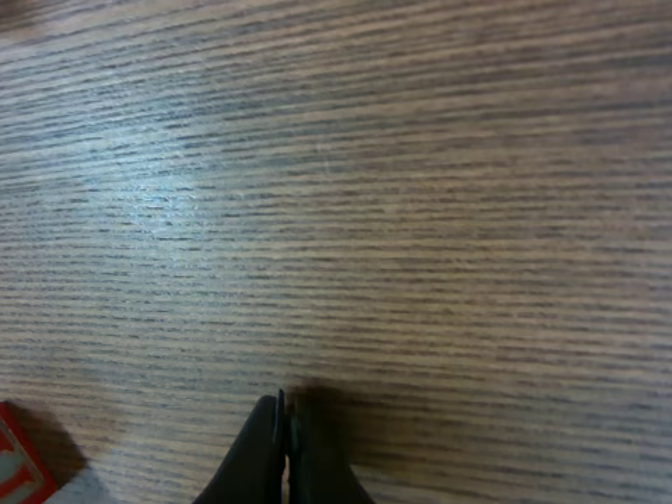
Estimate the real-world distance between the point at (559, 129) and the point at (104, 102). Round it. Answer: About 9cm
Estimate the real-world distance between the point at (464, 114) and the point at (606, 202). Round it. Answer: About 3cm
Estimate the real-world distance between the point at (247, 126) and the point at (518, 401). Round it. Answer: About 8cm
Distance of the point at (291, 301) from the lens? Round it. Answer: About 10cm
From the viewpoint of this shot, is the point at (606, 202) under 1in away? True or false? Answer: False
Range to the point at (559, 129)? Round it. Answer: About 8cm
